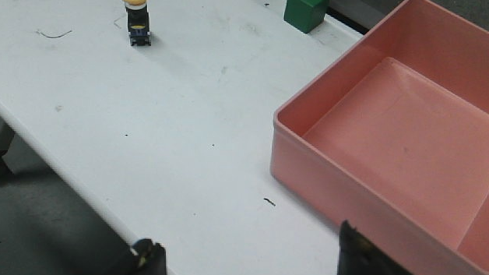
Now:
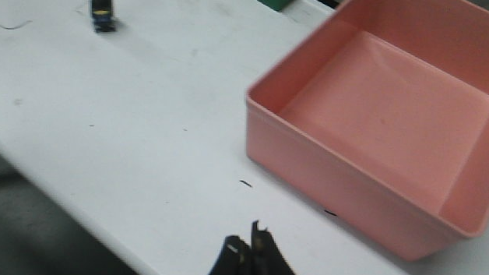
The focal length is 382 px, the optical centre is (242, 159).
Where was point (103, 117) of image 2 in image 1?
[136, 129]
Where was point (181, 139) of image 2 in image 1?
[208, 154]
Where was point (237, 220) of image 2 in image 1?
[258, 236]
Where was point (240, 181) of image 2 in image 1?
[265, 199]
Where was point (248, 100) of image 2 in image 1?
[275, 122]
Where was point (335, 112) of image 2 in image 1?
[359, 136]
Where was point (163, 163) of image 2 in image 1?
[189, 177]
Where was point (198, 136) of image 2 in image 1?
[224, 152]
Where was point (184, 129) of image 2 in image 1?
[211, 145]
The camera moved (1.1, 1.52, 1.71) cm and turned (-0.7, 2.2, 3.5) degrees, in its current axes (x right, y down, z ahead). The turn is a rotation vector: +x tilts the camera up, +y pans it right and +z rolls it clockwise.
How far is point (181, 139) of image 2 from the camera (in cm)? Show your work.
In image 1: (208, 154)
Lens distortion: small
With the camera's turn undone = (208, 154) rotated by (0.7, -2.2, -3.5) degrees = (193, 152)
Parallax in y = 152 - 139 = 13 px
Pixels from centre = 152 - 159 = -7 px
Depth = (focal length · move down - pixels from centre · move ahead) / parallax = (382 · 1.52 - (-7) · 1.71) / 13 = (580.64 - (-11.97)) / 13 = 592.61 / 13 = 45.6 cm
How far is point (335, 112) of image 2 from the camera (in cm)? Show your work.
In image 1: (359, 136)
Lens distortion: small
With the camera's turn undone = (359, 136) rotated by (0.7, -2.2, -3.5) degrees = (342, 125)
Parallax in y = 125 - 112 = 13 px
Pixels from centre = 125 - 159 = -34 px
Depth = (focal length · move down - pixels from centre · move ahead) / parallax = (382 · 1.52 - (-34) · 1.71) / 13 = (580.64 - (-58.14)) / 13 = 638.78 / 13 = 49.1 cm
